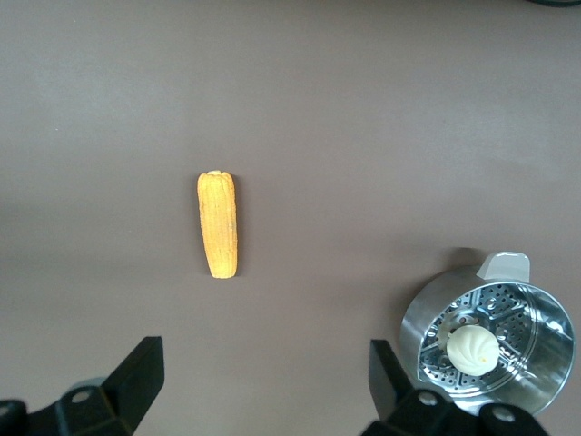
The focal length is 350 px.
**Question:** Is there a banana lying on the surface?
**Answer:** No, there is not.

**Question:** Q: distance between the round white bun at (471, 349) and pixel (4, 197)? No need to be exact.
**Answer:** 0.73 meters

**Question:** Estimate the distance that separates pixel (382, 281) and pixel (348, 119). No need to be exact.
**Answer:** 0.26 meters

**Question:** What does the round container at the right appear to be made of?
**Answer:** The round container appears to be made of shiny metal.

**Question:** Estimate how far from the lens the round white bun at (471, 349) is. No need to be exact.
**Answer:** 0.54 meters

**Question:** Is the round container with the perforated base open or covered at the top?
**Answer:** Open at the top.

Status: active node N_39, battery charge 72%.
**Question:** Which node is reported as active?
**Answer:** The active node is N_39.

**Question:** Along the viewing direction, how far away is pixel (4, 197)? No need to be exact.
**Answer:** 0.51 meters

